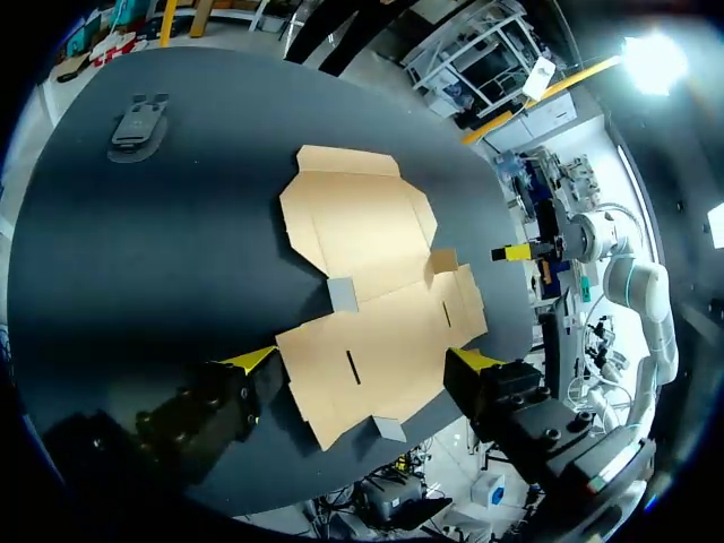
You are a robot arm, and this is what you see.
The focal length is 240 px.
Point (483, 310) sits 0.45 m from the camera.
The range from the camera to point (424, 380) is 0.31 m.
Point (313, 382) lies at a distance from point (489, 326) of about 0.39 m.
A straight line from point (307, 108) to point (424, 380) would be 0.46 m long.
Along the optical axis, point (421, 447) is offset behind point (489, 326) by 0.70 m.
Point (307, 108) lies at roughly 0.31 m from the camera.
In camera coordinates, point (313, 382) has a depth of 0.22 m.
